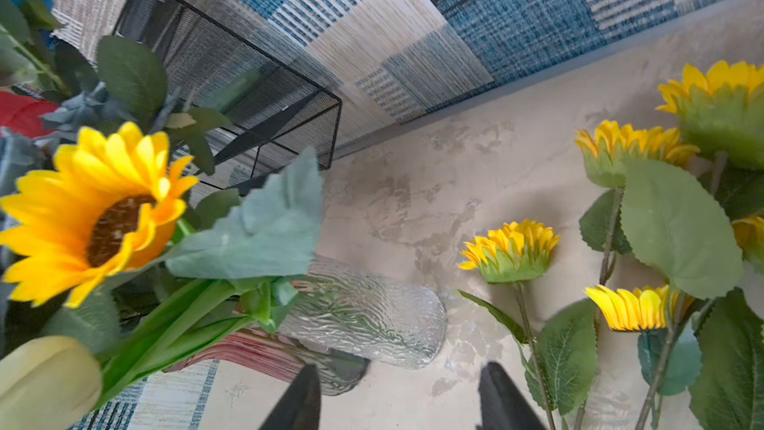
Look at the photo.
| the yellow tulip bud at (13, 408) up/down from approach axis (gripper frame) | Down: 3 cm. |
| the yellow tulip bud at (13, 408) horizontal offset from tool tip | Left: 13 cm. |
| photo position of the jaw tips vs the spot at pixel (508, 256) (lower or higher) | Lower. |
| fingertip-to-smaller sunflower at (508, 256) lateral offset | Right: 9 cm. |
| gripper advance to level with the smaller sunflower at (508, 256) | 20 cm. |
